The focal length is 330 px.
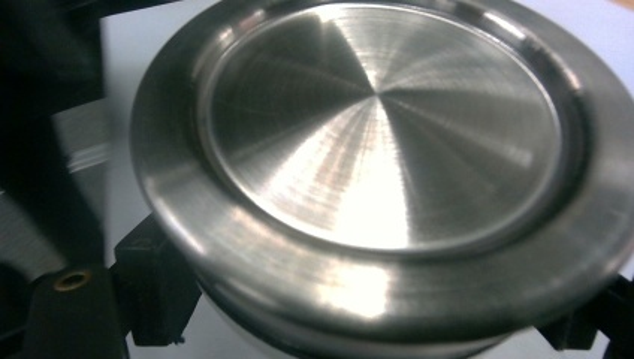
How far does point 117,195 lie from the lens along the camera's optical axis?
22.6 centimetres

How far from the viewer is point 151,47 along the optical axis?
330 millimetres

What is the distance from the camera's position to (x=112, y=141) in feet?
0.85

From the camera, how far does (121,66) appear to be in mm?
315

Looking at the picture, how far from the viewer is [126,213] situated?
216 millimetres

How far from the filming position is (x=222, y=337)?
166mm

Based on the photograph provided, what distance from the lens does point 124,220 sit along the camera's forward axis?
213mm

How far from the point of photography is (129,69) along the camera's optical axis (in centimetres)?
31.1

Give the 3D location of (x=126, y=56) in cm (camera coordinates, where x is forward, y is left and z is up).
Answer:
(32.4, 19.1, 12.3)

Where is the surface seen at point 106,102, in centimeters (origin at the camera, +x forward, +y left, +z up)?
(28.5, 18.5, 6.8)

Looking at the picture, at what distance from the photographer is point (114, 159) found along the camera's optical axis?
0.25m

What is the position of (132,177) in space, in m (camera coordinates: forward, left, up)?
(0.235, 0.134, 0.001)
